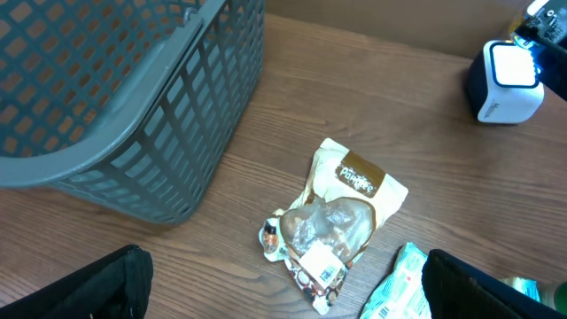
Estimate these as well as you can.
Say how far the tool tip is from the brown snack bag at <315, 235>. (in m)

From the end effector fingertips to the brown snack bag at <315, 235> it is 0.304 meters.

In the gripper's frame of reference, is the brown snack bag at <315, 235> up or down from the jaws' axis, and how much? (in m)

In the gripper's frame, the vertical correction needed to align with the brown snack bag at <315, 235> is 0.189 meters down.

